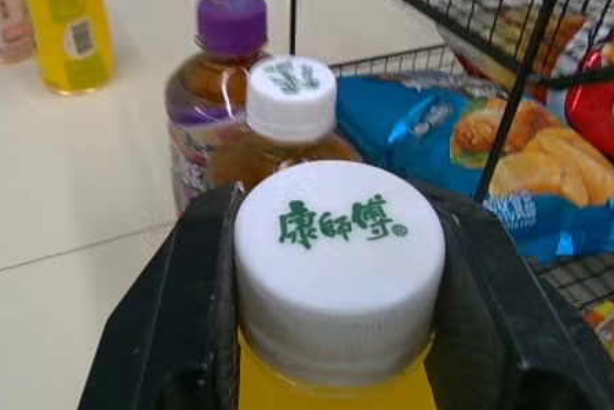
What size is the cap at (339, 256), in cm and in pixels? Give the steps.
Real size ≈ 3.4 cm
Endpoints: (339, 162), (339, 385)
Apparent size = 385 − 162 = 223 px
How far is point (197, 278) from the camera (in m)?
0.067
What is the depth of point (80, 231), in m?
0.326
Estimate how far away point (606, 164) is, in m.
0.282
